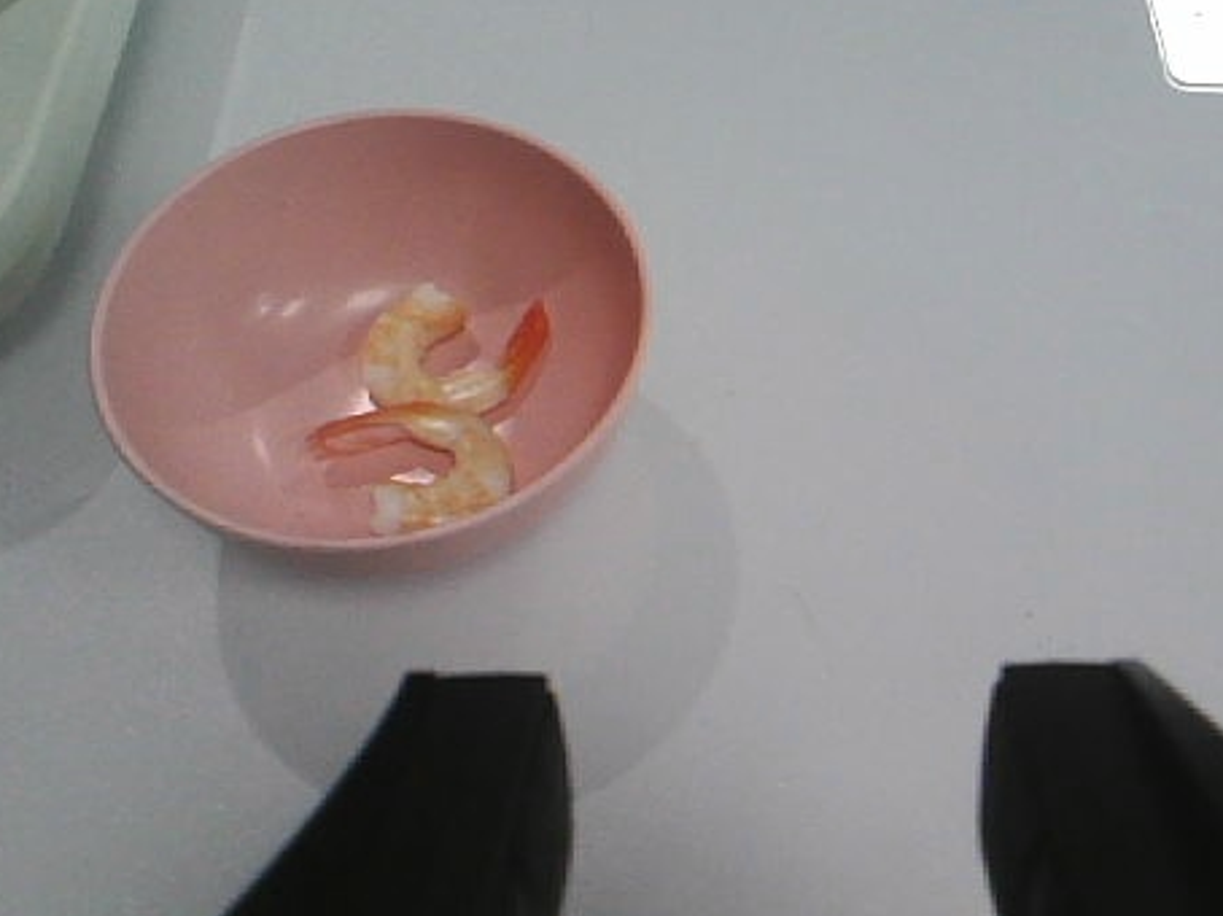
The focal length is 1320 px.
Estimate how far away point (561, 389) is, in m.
0.37
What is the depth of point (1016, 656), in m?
0.35
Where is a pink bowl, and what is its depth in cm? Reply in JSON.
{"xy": [238, 305], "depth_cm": 35.8}
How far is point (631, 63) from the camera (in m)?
0.46
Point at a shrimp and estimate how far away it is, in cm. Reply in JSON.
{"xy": [408, 507], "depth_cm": 34.6}
